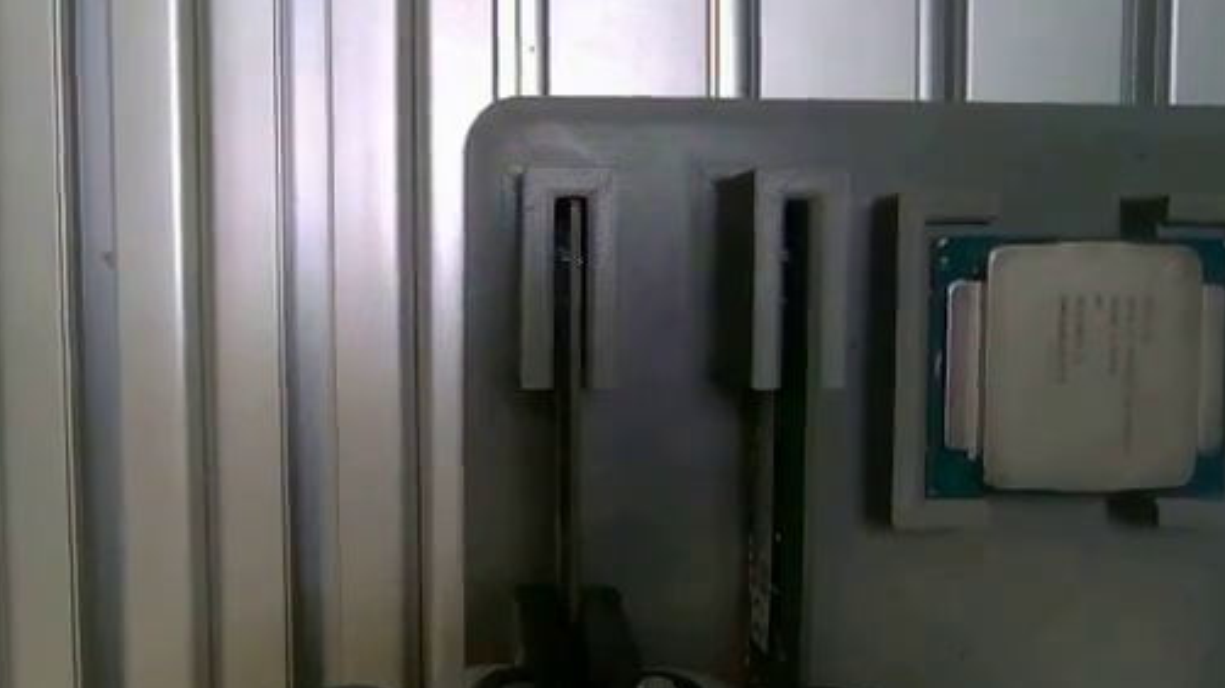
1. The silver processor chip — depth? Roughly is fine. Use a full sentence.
Looking through the camera, the silver processor chip is about 160 mm away.
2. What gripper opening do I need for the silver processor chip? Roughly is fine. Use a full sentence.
For the silver processor chip, the width is 37 mm.
